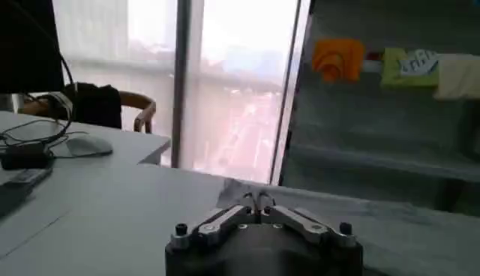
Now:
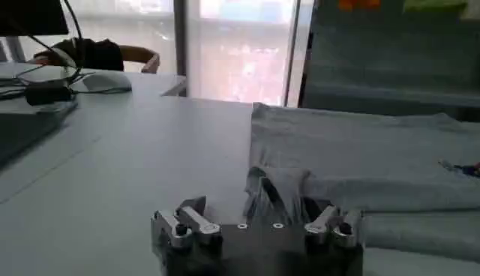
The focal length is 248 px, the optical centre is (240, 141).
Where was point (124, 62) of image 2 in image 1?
[123, 107]
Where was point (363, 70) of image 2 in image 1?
[349, 131]
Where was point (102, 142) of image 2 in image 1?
[61, 224]
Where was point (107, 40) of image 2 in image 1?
[109, 85]
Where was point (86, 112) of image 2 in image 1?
[60, 179]
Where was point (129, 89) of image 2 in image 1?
[110, 153]
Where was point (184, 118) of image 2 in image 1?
[152, 193]
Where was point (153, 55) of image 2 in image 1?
[150, 103]
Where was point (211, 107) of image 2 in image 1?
[183, 180]
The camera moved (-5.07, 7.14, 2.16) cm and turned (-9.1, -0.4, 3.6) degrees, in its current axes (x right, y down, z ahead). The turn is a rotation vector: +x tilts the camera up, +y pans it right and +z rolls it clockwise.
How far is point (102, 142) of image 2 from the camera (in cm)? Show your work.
Match in image 1: (61, 224)
Lens distortion: small
Without the rotation = (61, 224) rotated by (9.1, 0.4, -3.6) degrees = (75, 192)
Parallax in y = 192 − 142 = 50 px
Pixels from centre = 192 − 141 = 51 px
Depth = (focal length × move down − pixels from centre × move ahead) / parallax = (248 × 7.14 − 51 × 2.16) / 50 = (1770.72 − 110.16) / 50 = 1660.56 / 50 = 33.2 cm
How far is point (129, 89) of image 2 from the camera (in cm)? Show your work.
Match in image 1: (110, 153)
Lens distortion: small
Without the rotation = (110, 153) rotated by (9.1, 0.4, -3.6) degrees = (112, 122)
Parallax in y = 122 − 89 = 33 px
Pixels from centre = 122 − 141 = -19 px
Depth = (focal length × move down − pixels from centre × move ahead) / parallax = (248 × 7.14 − (-19) × 2.16) / 33 = (1770.72 − (-41.04)) / 33 = 1811.76 / 33 = 54.9 cm
